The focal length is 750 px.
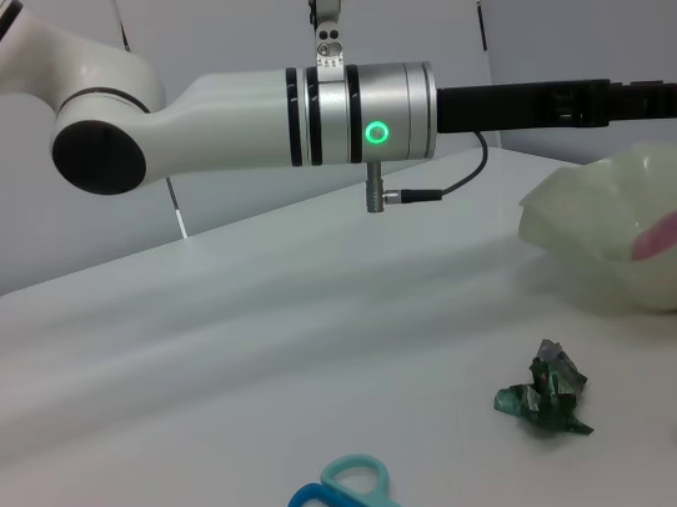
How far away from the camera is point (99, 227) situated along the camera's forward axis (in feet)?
2.700

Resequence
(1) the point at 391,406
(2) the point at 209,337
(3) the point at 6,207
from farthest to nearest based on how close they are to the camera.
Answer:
(3) the point at 6,207 → (2) the point at 209,337 → (1) the point at 391,406

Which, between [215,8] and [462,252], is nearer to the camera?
[462,252]

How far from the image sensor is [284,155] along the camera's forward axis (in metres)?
0.412

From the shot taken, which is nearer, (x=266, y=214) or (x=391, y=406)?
(x=391, y=406)

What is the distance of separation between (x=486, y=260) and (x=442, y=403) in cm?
20.5

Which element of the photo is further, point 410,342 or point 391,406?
point 410,342

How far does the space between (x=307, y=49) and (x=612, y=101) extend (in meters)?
0.491

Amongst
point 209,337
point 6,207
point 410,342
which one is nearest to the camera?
point 410,342

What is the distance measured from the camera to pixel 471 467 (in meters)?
0.361

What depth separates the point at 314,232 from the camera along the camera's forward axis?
75.9cm

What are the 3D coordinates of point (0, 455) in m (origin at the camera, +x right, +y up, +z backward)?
(-0.207, -0.124, -0.467)

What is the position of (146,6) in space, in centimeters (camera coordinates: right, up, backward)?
(-19.8, 25.5, -77.8)

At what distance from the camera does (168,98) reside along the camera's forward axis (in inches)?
31.88

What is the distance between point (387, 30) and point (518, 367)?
0.535 m

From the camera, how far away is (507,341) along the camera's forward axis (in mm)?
468

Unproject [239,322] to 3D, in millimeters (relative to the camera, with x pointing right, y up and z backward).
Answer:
(-77, -53, -582)

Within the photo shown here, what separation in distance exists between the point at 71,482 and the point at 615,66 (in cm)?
57.0

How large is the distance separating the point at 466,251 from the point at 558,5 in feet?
0.967

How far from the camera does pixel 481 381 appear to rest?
1.411 ft

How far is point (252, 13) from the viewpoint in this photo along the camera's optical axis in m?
0.812

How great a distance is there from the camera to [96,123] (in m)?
0.392

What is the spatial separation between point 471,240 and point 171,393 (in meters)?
0.287
